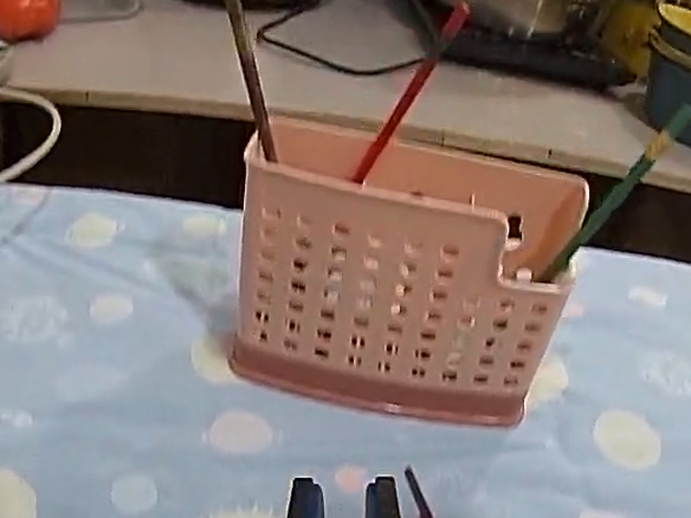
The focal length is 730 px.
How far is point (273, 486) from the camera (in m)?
0.385
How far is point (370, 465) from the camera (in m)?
0.407
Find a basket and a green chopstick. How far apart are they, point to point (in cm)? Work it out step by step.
Basket: at (385, 296), depth ≈ 39.6 cm
Green chopstick: at (640, 168), depth ≈ 38.6 cm
Offset across the image ≈ 16.4 cm
Depth offset = 39.6 - 38.6 = 1.0 cm
Distance = sqrt(offset across the image^2 + depth offset^2) = sqrt(16.4^2 + 1.0^2) = 16.4 cm
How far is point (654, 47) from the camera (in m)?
0.825
